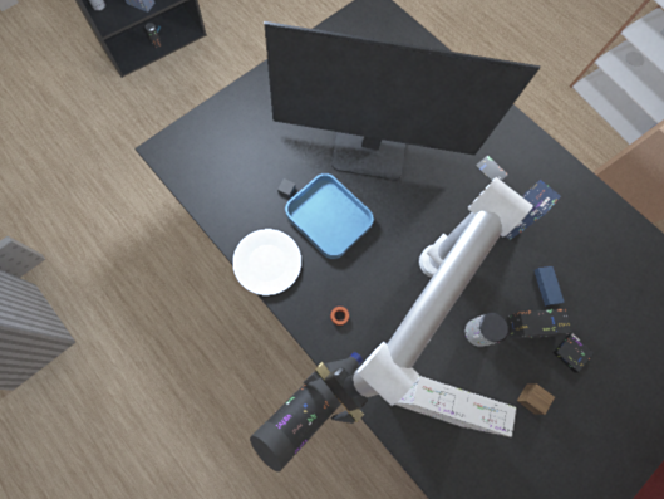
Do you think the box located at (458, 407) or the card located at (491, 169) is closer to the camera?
the box

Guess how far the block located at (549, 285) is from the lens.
1.28m

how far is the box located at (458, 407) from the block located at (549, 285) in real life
0.55m

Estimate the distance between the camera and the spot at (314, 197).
1.34m

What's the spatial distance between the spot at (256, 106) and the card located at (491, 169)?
0.76m

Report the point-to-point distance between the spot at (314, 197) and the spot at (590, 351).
0.86m

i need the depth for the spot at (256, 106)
1.42m

